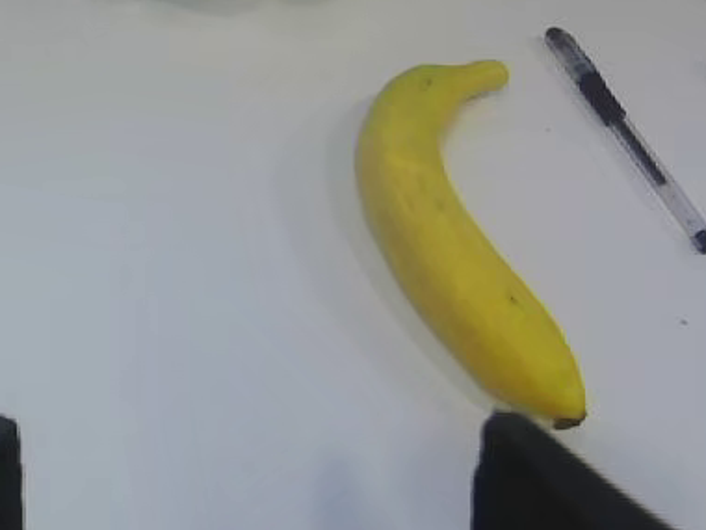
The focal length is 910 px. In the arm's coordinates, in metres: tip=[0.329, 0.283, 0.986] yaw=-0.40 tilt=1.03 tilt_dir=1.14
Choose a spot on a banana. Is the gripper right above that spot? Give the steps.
Banana: pixel (452, 242)
Spot straight below the gripper: below the image
Error right in the image ≈ 0.097 m
Error up in the image ≈ 0.180 m
Image right, in the arm's axes = (cos(yaw), sin(yaw)) = (cos(-0.40), sin(-0.40)) = (0.921, -0.389)
Image up, in the arm's axes = (-sin(yaw), cos(yaw)) = (0.389, 0.921)
Move = error right × image right + error up × image up = 0.097 × (0.921, -0.389) + 0.180 × (0.389, 0.921) = (0.159, 0.128) m
Goal = tip + move = (0.329, 0.283) + (0.159, 0.128) = (0.488, 0.411) m
Distance to move = √(0.159² + 0.128²) = 0.204 m
Lined up (within 0.02 m)? 0.204 ≥ 0.02, so no
